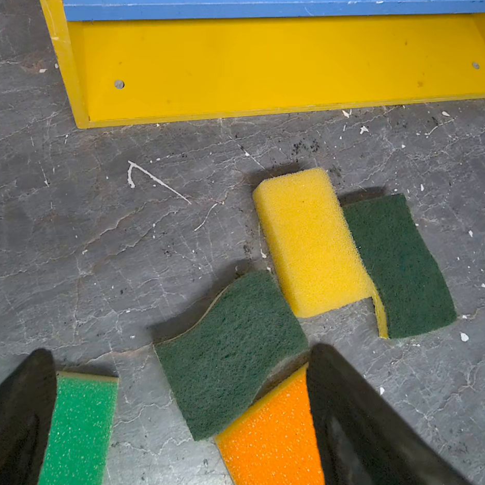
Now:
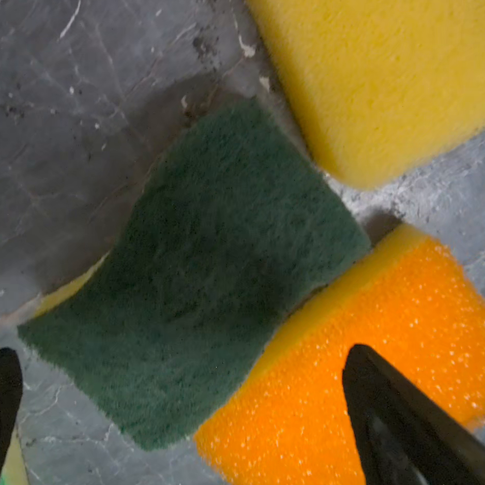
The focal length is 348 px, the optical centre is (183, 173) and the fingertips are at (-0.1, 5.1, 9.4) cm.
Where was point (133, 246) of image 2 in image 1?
[215, 316]
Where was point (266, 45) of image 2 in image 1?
[271, 254]
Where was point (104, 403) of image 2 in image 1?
[181, 402]
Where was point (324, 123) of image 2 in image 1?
[292, 286]
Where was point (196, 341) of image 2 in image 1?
[232, 373]
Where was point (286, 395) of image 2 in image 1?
[269, 420]
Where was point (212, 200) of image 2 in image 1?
[248, 306]
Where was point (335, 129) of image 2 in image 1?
[296, 288]
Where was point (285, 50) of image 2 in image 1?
[280, 257]
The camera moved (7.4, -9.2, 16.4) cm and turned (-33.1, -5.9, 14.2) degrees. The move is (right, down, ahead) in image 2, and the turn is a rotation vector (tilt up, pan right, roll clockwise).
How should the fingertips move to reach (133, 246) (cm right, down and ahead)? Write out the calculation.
Match in image 1: (215, 316)
Lens distortion: small, but non-square pixels can throw off triangulation
Estimated depth ≈ 11.3 cm
Right of the camera ≈ -1.6 cm
Down from the camera ≈ 2.2 cm
Offset = (right, down, depth) - fingertips = (-1.6, 2.2, 11.3) - (-0.1, 5.1, 9.4) = (-1.5, -2.9, 1.9) cm
Between the fingers? no
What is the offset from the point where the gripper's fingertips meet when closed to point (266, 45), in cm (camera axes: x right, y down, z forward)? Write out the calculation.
Match in image 1: (271, 254)
Lens distortion: small
Corrected for the turn = (271, 254) rotated by (33.1, 5.9, -14.2) degrees = (309, 15)
Disparity in x = 309 - 266 = 43 px
Pixels from centre = 309 - 183 = 126 px
Depth = (focal length * move right - pixels from centre * move ahead) / disparity = (348 * 7.4 - 126 * 16.4) / 43 = (2575.2 - 2066.4) / 43 = 508.8 / 43 = 11.8 cm
Right of the camera ≈ 2.8 cm
Down from the camera ≈ -4.1 cm
Offset = (right, down, depth) - fingertips = (2.8, -4.1, 11.8) - (-0.1, 5.1, 9.4) = (2.9, -9.2, 2.4) cm
Between the fingers? no
